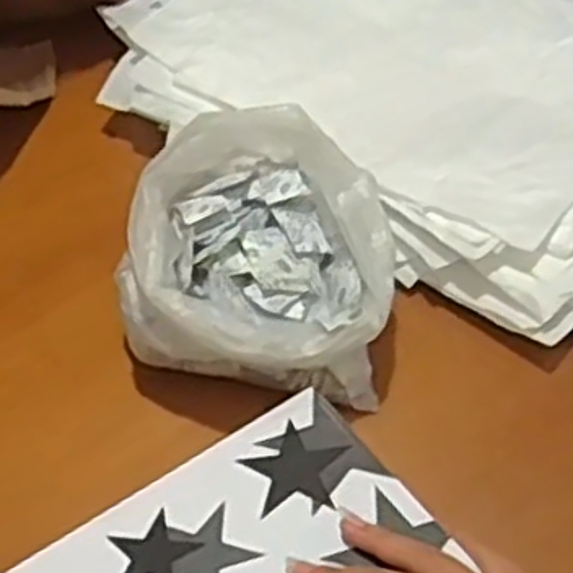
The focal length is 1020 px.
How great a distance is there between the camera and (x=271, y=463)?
1.653 feet

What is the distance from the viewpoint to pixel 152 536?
1.580ft

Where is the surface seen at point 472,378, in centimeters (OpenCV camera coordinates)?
(11.8, 5.9, 65.1)

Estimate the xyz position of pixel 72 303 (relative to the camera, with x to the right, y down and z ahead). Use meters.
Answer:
(-0.142, 0.011, 0.681)

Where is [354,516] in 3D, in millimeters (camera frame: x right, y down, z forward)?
(31, 106, 470)

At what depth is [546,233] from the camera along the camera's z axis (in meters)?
0.64

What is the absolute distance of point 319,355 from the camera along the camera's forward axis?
0.58m

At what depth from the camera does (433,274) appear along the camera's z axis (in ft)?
2.19

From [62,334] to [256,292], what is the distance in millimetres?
146

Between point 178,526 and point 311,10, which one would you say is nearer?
point 178,526

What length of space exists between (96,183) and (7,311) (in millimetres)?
114

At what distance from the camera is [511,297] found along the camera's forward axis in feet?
2.13

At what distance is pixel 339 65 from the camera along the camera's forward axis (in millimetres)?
766

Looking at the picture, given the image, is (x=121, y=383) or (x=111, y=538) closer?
(x=111, y=538)

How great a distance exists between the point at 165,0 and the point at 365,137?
194 millimetres

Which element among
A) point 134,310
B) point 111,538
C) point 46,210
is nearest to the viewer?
point 111,538

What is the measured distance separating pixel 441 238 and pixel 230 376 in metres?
0.16

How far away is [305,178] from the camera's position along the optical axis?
63.2 cm

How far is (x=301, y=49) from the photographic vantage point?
0.77m

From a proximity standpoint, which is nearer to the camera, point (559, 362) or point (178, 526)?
point (178, 526)

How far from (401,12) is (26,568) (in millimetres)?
508

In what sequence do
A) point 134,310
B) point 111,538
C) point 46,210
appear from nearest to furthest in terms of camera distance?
1. point 111,538
2. point 134,310
3. point 46,210

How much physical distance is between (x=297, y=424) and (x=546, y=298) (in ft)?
0.69
